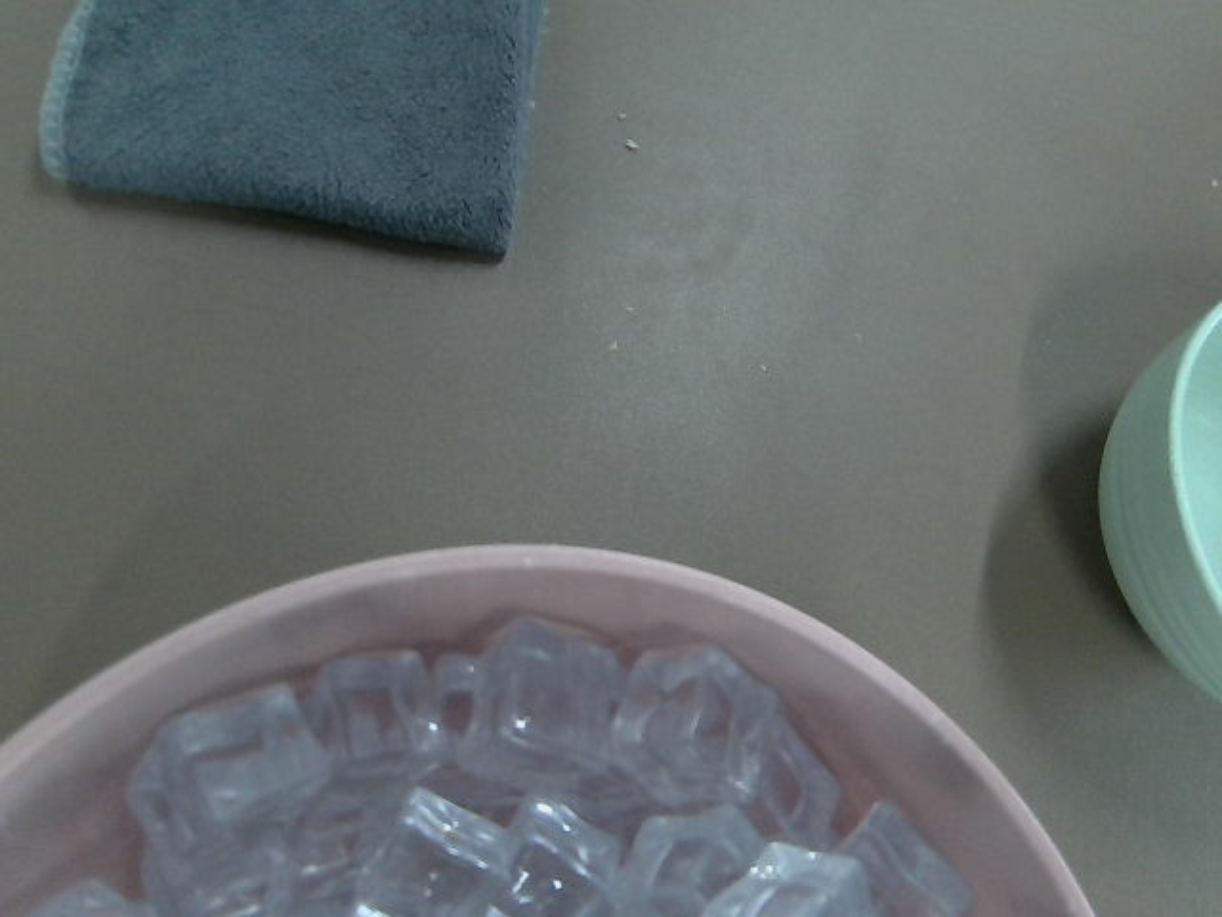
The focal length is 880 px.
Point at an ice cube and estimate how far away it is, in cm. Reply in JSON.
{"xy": [694, 717], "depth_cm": 16.3}
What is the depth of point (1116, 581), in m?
0.276
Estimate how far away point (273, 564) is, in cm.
22.2
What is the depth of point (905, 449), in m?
0.271
